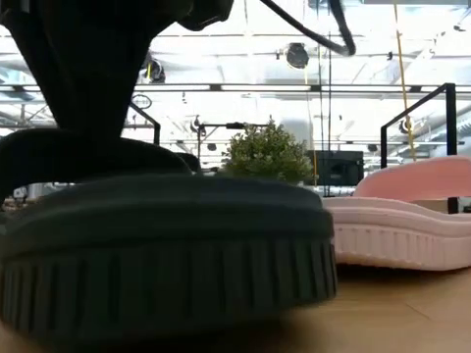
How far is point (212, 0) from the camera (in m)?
0.19
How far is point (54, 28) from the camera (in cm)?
12.5
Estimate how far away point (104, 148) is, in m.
0.15
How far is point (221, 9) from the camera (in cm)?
19.5
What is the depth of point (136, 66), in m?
0.15
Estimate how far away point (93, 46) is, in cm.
13.6
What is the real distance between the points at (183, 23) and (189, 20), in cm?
0.6
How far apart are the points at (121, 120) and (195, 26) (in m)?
0.11
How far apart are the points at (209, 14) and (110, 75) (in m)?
0.09
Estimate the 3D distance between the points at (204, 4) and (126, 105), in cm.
8.9
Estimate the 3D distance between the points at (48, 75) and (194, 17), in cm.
9.6
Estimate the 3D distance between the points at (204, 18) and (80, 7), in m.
0.10
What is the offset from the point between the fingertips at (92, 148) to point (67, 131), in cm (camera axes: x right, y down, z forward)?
-1.7, -1.0, 0.6
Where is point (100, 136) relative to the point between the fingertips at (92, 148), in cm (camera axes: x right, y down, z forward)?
1.4, -0.4, -1.9
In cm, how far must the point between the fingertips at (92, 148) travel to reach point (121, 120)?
3.0
